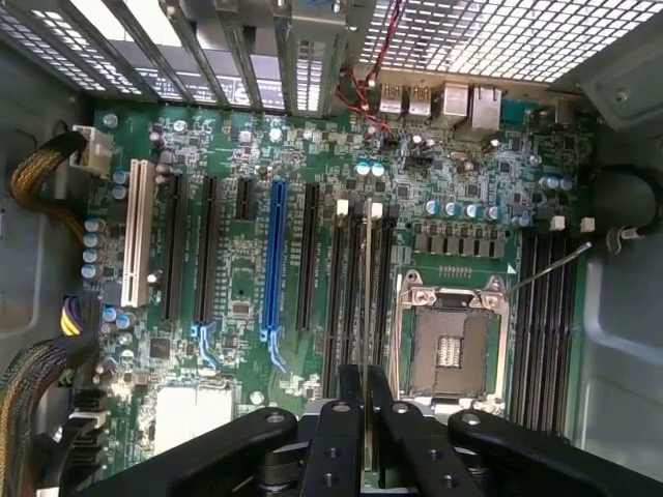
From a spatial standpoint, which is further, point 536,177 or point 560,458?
point 536,177

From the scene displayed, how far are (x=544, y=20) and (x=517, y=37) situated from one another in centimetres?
1.6

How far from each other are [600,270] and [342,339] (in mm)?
175

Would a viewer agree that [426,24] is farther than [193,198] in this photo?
No

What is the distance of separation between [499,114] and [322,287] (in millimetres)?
147

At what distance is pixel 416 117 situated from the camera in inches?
9.90

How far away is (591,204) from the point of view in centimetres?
27.0

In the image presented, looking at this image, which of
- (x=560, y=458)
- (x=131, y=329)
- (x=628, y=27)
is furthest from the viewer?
(x=131, y=329)

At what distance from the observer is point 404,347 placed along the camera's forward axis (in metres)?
0.261

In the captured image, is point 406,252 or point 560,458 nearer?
point 560,458

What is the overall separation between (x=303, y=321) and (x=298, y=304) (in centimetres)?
1.1

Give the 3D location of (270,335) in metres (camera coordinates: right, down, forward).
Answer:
(-0.036, 0.049, 0.243)

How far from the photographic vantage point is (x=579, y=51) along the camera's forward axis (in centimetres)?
19.1

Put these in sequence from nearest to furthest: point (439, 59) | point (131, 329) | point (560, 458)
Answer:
point (560, 458)
point (439, 59)
point (131, 329)

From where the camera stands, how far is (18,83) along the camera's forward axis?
0.192m

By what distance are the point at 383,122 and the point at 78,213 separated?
0.194 m

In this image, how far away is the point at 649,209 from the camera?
22.7 centimetres

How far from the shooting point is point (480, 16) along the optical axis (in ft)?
0.547

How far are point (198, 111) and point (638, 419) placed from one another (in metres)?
0.313

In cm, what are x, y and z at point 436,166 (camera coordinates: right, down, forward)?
(6.8, -5.6, 26.3)

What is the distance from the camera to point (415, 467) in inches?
3.10

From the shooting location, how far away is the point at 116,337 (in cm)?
24.8

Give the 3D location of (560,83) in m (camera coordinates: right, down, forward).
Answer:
(0.130, -0.096, 0.227)
